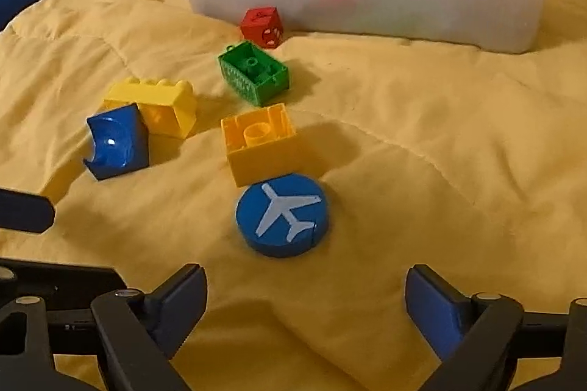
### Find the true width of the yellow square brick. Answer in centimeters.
3.1 cm

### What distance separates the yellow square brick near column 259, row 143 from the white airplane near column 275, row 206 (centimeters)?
2.9 cm

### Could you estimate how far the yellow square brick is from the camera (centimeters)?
19.9 cm

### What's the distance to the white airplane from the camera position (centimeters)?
19.2 cm

